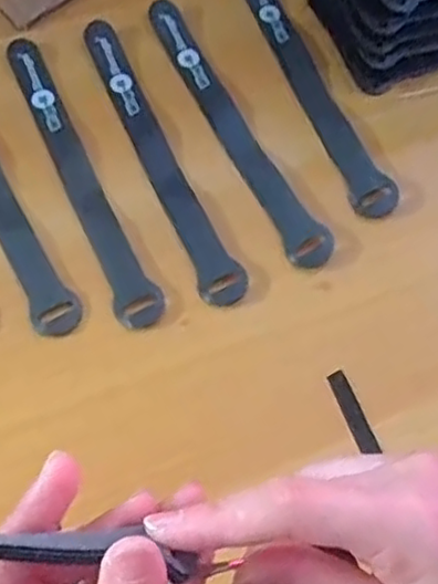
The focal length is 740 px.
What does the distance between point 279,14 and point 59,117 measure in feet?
0.53

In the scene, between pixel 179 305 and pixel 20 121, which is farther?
pixel 20 121

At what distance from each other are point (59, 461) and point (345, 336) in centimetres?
21.4

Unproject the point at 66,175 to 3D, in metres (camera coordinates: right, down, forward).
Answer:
(-0.089, -0.067, 0.442)

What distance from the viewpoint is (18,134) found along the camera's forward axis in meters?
0.45

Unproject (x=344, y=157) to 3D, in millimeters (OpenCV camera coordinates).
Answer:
(75, -80, 452)

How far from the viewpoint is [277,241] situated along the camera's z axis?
422 millimetres

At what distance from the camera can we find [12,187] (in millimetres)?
437

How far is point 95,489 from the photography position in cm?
35.4

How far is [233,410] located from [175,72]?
22.7 centimetres

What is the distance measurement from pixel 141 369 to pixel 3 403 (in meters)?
0.07

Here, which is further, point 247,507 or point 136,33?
point 136,33

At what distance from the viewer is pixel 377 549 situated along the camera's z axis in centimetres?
20.7

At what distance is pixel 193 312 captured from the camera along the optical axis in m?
0.40

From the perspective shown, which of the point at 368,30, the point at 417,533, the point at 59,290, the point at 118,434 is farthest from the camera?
the point at 368,30

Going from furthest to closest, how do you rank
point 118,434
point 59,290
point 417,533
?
point 59,290, point 118,434, point 417,533

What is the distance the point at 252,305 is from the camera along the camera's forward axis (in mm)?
403

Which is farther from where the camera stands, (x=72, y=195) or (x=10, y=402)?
(x=72, y=195)

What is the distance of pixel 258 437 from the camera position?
1.197 feet

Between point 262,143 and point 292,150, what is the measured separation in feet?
0.06

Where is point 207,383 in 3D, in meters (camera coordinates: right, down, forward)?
(-0.006, 0.047, 0.376)

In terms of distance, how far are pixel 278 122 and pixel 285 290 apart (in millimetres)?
117

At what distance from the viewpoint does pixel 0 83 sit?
47.3 centimetres
